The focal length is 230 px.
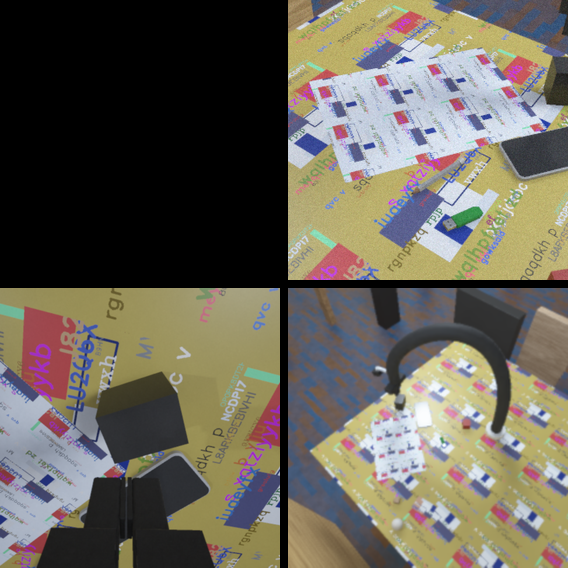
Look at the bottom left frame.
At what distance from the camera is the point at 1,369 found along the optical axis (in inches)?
7.50

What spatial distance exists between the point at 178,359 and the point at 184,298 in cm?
4.6

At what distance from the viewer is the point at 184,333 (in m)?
0.191

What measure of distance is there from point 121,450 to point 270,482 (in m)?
0.195

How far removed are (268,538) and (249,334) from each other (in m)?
0.262

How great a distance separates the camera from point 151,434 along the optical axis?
162mm

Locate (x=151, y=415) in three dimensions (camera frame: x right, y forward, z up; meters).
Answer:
(0.008, 0.155, 0.008)

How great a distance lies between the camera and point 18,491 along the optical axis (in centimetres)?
25.1

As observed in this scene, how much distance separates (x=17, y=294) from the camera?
0.168 metres

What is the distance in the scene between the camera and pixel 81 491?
257mm

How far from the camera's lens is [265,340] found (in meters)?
0.200

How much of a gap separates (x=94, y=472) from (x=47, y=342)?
0.449ft

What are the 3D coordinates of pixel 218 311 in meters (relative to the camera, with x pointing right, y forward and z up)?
(0.061, 0.186, 0.091)

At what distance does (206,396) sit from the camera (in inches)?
8.57

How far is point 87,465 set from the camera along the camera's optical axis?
0.794ft

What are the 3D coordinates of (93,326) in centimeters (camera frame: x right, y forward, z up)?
(-3.7, 18.2, 8.2)
